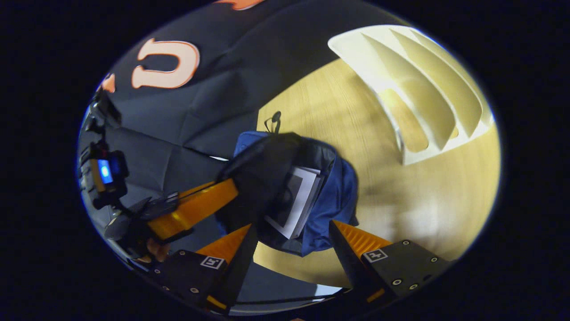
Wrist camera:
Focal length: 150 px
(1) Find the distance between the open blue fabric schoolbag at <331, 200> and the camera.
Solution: 245 millimetres
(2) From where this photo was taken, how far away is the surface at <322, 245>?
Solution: 240 millimetres
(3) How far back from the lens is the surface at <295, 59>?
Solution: 379 millimetres
